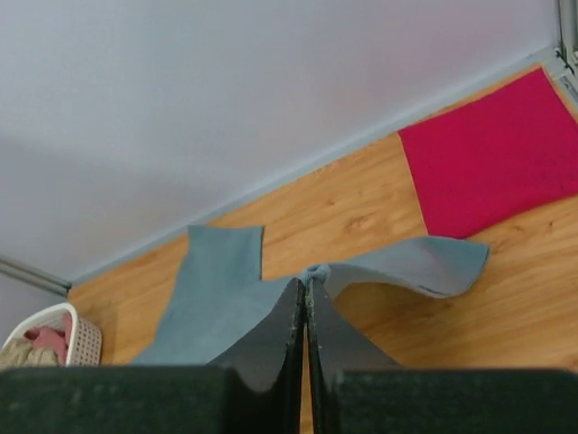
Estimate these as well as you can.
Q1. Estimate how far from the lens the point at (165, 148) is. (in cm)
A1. 79.3 cm

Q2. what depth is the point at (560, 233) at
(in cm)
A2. 54.0 cm

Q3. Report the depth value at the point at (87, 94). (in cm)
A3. 69.0 cm

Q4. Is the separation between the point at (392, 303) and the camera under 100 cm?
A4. yes

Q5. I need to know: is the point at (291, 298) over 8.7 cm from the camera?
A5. yes

